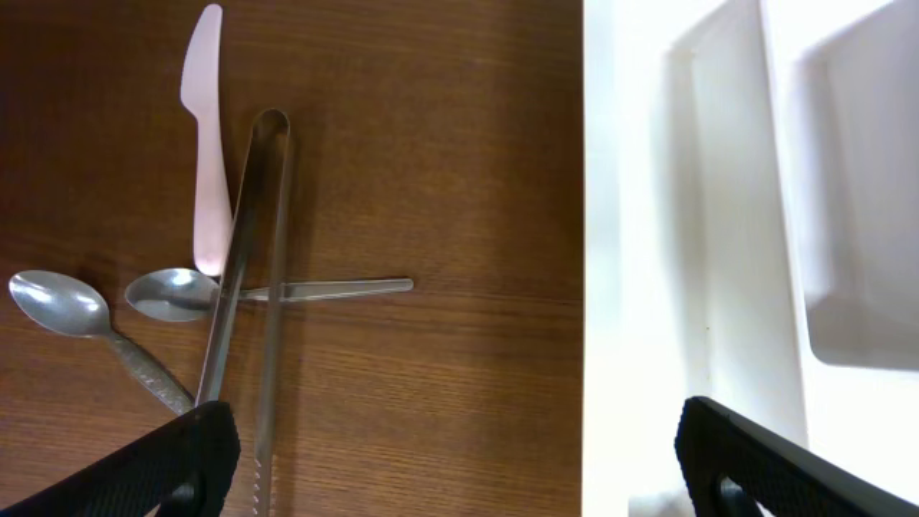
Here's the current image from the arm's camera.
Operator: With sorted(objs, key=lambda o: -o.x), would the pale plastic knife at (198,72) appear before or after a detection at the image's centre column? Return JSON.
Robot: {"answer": "after"}
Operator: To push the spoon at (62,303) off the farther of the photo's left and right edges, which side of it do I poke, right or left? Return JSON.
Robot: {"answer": "left"}
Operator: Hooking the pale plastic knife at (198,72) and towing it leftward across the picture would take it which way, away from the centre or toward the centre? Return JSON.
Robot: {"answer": "away from the centre"}
